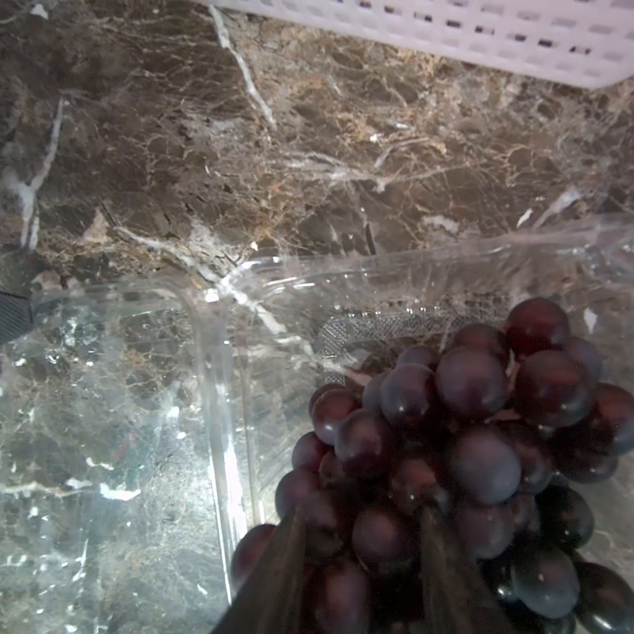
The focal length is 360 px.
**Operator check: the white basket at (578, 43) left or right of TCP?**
right

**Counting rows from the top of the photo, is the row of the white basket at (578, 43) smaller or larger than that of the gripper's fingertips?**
Smaller

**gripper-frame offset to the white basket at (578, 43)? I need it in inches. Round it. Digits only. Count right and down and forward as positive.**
[3, -4, 3]

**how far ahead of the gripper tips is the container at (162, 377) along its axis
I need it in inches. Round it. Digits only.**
3

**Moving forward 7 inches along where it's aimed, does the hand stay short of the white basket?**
No

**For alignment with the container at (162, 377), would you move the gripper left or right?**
left

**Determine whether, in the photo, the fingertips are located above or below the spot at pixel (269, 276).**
Below

